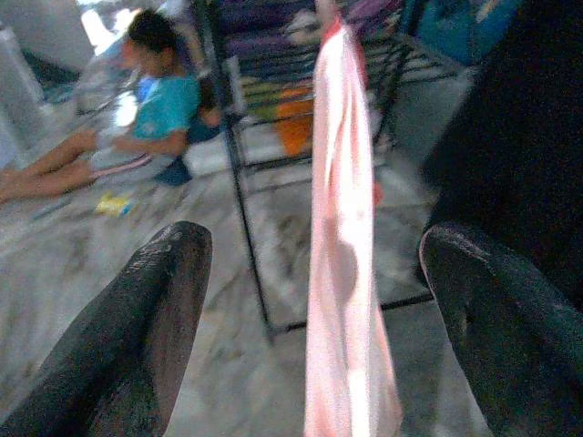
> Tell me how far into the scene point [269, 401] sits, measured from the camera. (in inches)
That's 32.3in.
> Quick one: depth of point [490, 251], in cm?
It's about 7.4cm away.
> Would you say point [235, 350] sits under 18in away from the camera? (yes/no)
no
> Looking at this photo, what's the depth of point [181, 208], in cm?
The depth is 132.5cm.
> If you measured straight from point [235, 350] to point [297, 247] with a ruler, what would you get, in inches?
Close to 14.4in.
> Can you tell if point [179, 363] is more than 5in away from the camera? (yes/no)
no
